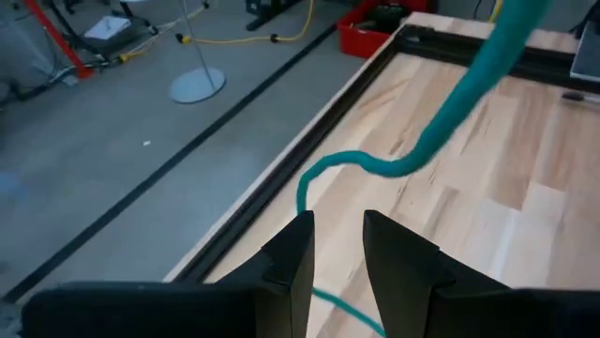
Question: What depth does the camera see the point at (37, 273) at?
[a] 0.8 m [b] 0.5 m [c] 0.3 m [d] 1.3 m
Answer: [d] 1.3 m

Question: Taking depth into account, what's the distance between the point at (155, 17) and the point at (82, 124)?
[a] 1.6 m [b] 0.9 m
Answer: [a] 1.6 m

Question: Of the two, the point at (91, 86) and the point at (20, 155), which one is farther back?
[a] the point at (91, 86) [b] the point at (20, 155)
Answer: [a] the point at (91, 86)

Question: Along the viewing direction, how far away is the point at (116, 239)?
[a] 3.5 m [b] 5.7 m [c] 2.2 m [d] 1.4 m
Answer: [d] 1.4 m

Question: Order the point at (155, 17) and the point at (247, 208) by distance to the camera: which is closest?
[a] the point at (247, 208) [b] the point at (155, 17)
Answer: [a] the point at (247, 208)

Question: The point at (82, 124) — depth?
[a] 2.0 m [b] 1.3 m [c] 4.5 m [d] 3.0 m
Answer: [a] 2.0 m

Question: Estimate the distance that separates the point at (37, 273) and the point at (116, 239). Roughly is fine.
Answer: 0.3 m

